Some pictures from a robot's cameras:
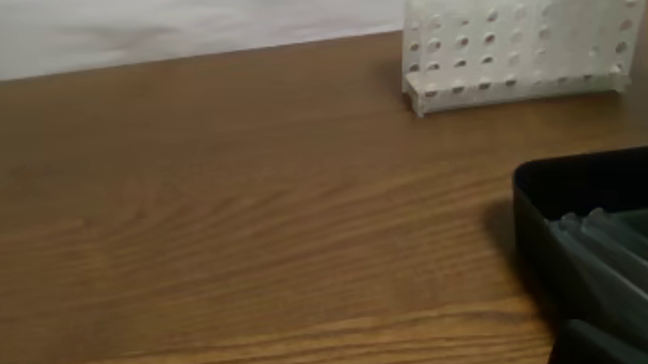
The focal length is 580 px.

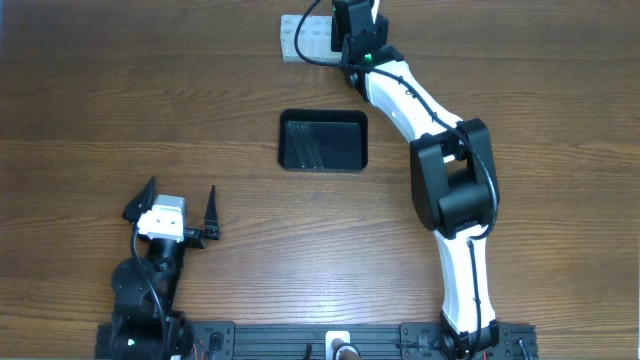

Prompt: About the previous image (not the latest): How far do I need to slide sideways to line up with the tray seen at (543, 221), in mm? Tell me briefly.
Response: 140 mm to the right, roughly.

